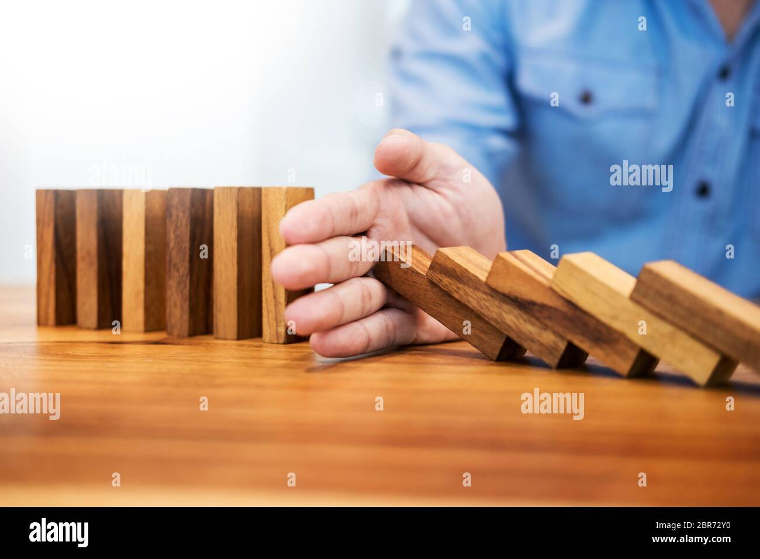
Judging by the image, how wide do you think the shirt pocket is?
12.8 cm
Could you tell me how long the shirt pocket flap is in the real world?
10.6 cm
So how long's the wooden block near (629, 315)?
8.6 cm
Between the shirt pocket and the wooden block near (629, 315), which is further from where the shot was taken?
the shirt pocket
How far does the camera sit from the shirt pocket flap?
81.2 cm
